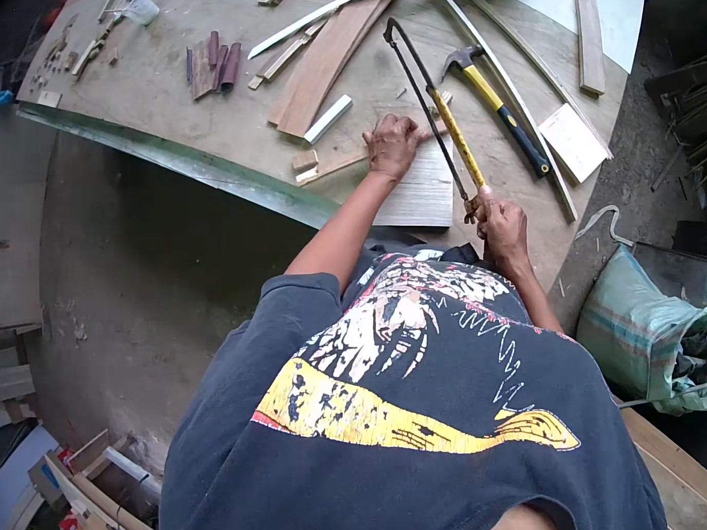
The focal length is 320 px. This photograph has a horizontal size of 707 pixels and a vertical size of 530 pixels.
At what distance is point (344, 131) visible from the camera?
0.521 metres

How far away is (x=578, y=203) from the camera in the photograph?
0.466 meters

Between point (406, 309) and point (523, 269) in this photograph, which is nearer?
point (406, 309)

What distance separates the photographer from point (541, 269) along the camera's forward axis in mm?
489

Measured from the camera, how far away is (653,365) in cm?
61.8

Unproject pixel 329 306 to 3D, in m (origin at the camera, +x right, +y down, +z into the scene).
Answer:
(-0.022, 0.036, 0.276)

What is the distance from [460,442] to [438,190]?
1.363 feet

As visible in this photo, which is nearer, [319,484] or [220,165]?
[319,484]

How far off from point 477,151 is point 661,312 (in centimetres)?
96.2

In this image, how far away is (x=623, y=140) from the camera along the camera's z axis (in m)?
1.085

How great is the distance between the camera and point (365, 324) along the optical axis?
0.635 feet

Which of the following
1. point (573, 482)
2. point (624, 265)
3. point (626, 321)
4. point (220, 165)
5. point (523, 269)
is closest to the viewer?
point (573, 482)

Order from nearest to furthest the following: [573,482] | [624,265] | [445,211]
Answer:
[573,482] < [445,211] < [624,265]

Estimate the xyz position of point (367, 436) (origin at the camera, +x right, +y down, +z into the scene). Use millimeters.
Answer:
(5, 87, 145)

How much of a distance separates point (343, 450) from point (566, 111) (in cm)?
62.2

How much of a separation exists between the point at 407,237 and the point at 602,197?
1235 mm

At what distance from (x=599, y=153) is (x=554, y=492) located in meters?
0.588

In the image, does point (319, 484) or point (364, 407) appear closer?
point (319, 484)

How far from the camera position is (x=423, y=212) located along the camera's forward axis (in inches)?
19.55

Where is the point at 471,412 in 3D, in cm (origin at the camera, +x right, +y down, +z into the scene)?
(6.5, 8.5, 15.8)

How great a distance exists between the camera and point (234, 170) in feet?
1.900

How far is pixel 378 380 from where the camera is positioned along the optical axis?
0.165 meters

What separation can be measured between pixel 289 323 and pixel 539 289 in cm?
28.7
